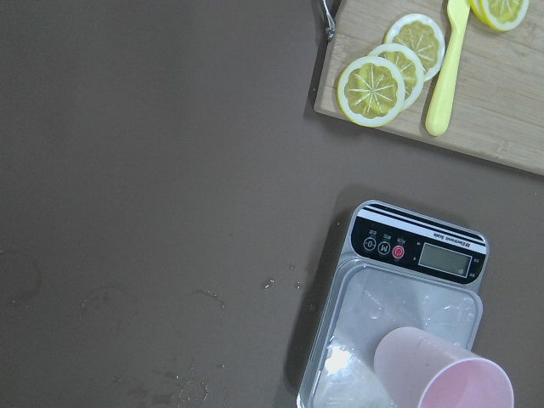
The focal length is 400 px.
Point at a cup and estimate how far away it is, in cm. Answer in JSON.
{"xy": [426, 371], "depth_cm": 26.4}
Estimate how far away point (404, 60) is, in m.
0.33
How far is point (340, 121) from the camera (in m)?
0.35
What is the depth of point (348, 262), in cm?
34.2
